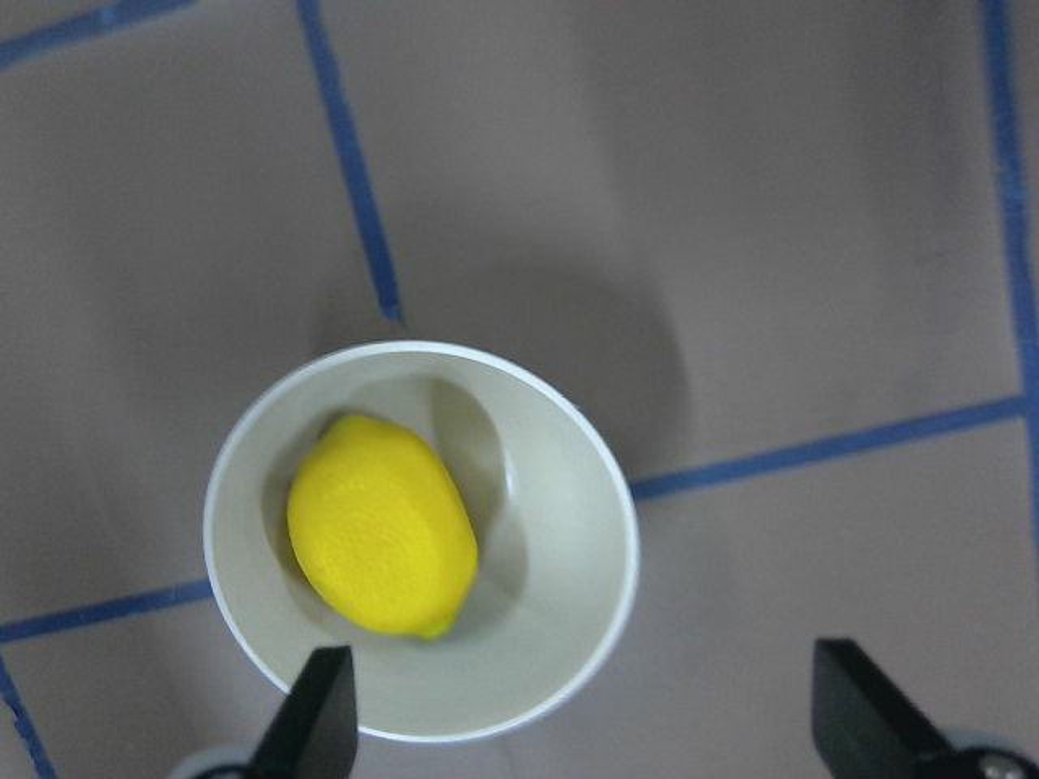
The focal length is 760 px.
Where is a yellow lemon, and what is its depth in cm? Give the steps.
Pixel: (380, 531)
Edges: (294, 482), (474, 572)
Apparent size = sqrt((474 - 294)^2 + (572 - 482)^2) = 201 px
Physical size: about 7.6 cm
Depth = focal length * physical size / apparent size = 760 * 7.6 / 201 = 28.7 cm
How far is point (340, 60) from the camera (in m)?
0.289
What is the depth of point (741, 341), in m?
0.305
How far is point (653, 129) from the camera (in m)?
0.287
